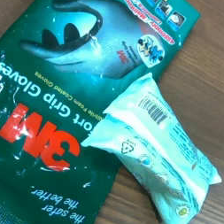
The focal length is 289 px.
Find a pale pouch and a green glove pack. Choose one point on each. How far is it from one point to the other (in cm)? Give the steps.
Pale pouch: at (160, 153), depth ~ 21.6 cm
Green glove pack: at (46, 123), depth ~ 21.8 cm
Offset in the image plane ~ 8.9 cm
Depth offset = 21.8 - 21.6 = 0.2 cm
Total distance = sqrt(offset in the image plane**2 + depth offset**2) = sqrt(8.9**2 + 0.2**2) = 8.9 cm
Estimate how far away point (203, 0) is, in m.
0.345
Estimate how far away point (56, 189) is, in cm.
21.2
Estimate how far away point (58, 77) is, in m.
0.229
